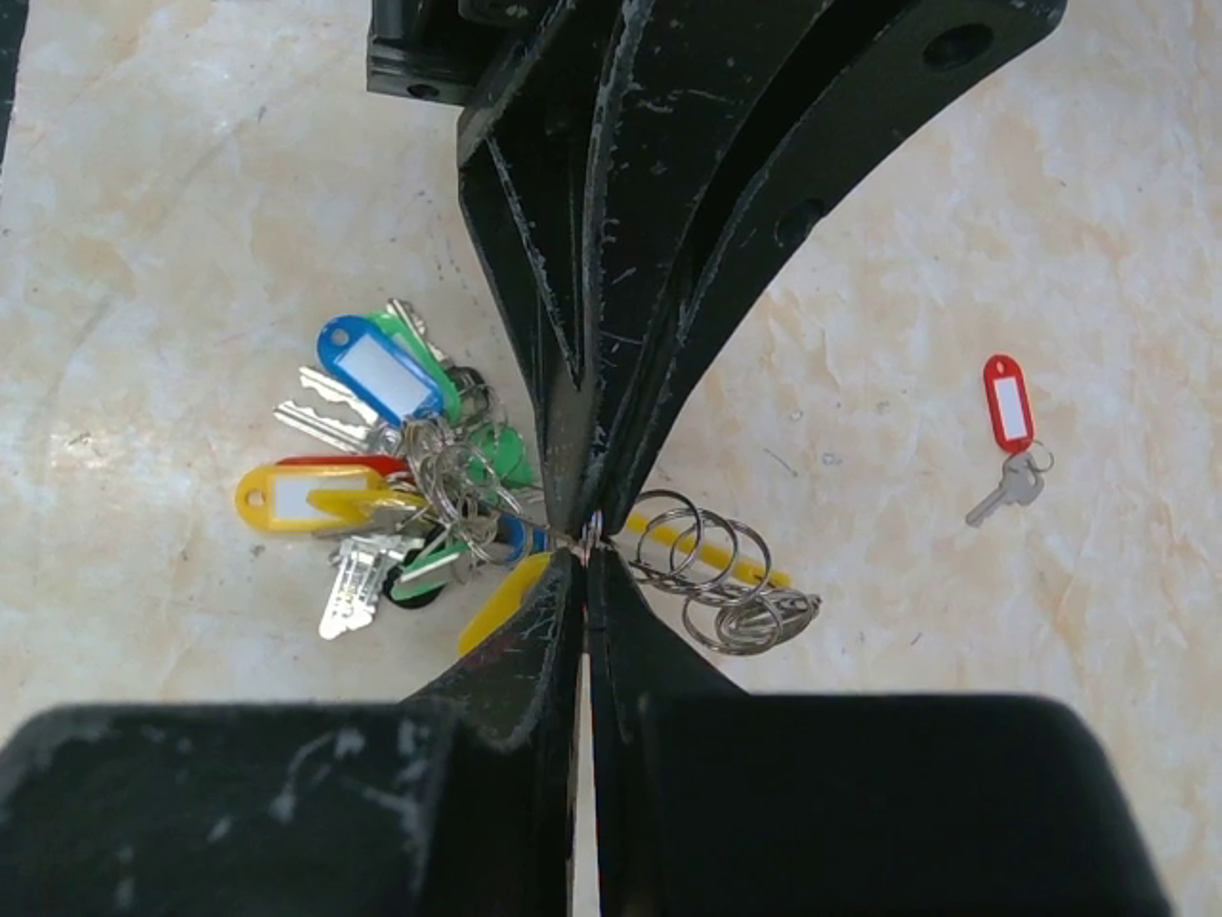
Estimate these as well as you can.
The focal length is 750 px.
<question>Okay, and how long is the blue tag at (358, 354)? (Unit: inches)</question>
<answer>Around 1.9 in long.</answer>
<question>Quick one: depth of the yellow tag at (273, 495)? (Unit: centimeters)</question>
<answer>24.7 cm.</answer>
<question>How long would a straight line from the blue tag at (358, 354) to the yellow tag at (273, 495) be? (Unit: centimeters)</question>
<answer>Best guess: 5.5 cm.</answer>
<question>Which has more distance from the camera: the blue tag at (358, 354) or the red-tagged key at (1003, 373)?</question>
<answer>The more distant is the red-tagged key.</answer>
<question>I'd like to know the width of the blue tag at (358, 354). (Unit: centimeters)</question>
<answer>I'd put it at 2.2 cm.</answer>
